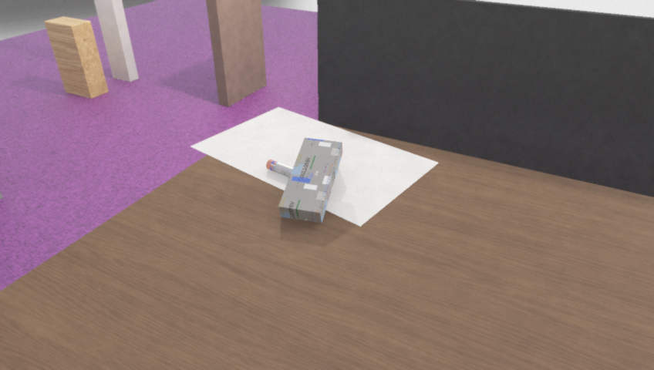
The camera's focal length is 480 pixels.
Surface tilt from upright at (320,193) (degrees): 71
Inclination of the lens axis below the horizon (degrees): 32
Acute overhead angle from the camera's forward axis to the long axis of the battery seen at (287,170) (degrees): 56
